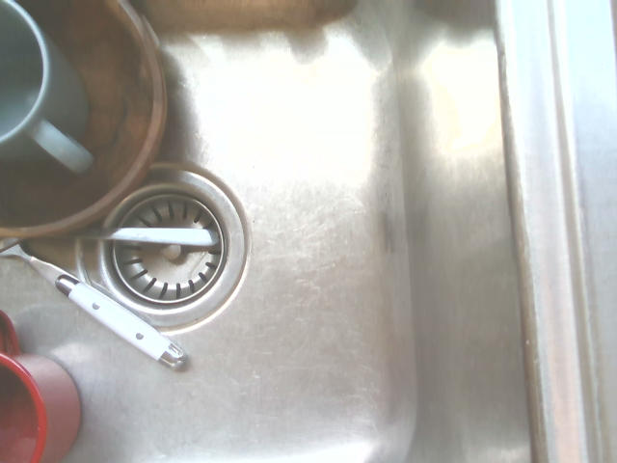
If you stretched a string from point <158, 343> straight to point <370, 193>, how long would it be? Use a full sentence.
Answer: Point <158, 343> and point <370, 193> are 7.1 inches apart.
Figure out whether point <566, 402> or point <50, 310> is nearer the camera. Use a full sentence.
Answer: Of point <50, 310> and point <566, 402>, nearest the camera position is point <566, 402>.
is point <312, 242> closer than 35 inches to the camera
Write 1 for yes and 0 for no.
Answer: 1
